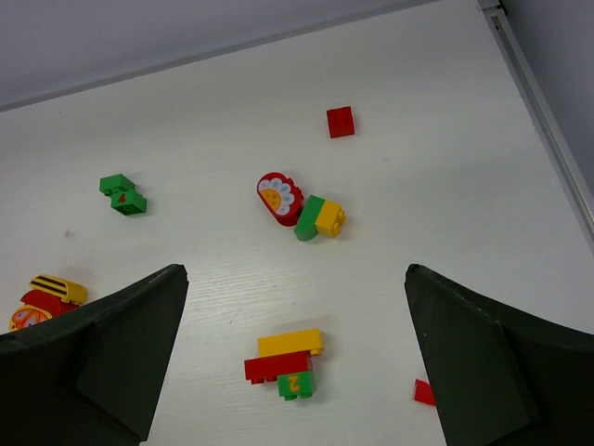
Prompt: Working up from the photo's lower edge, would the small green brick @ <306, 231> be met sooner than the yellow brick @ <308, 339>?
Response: no

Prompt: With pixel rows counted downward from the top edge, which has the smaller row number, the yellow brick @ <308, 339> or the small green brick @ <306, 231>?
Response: the small green brick

